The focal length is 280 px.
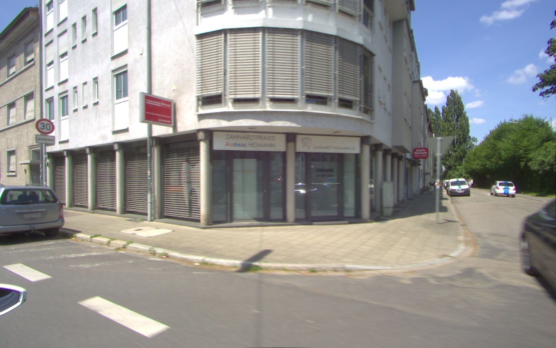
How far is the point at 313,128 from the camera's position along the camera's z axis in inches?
317

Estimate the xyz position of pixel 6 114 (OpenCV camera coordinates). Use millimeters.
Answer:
(-18628, -4226, 19476)

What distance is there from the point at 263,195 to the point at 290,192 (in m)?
0.92

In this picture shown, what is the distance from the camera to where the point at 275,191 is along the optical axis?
362 inches

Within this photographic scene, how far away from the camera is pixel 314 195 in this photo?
9517 mm

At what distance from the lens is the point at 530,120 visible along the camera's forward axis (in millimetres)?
34755

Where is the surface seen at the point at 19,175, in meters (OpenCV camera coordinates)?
(-16.33, -0.26, 17.91)

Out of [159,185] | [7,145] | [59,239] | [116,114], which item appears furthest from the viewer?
[7,145]

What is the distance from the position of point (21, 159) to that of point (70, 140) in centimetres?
549

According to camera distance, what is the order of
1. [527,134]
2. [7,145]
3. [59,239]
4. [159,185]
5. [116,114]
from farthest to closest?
[527,134] → [7,145] → [116,114] → [159,185] → [59,239]

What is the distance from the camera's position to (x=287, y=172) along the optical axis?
897 cm

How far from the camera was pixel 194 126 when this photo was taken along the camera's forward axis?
27.4 ft

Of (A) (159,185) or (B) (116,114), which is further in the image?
(B) (116,114)

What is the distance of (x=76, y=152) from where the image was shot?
13.9 m

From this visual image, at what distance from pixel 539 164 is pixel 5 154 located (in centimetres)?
4488

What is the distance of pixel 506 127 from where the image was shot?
38.8 metres

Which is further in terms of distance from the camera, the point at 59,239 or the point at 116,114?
the point at 116,114

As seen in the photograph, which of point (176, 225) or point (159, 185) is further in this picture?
point (159, 185)

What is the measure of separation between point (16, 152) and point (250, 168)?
1913 cm

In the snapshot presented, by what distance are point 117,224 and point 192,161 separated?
308 cm

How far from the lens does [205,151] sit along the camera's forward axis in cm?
830

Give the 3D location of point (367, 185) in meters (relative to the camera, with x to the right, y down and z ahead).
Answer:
(2.96, 0.20, 9.44)

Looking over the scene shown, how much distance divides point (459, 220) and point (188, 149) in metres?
10.2
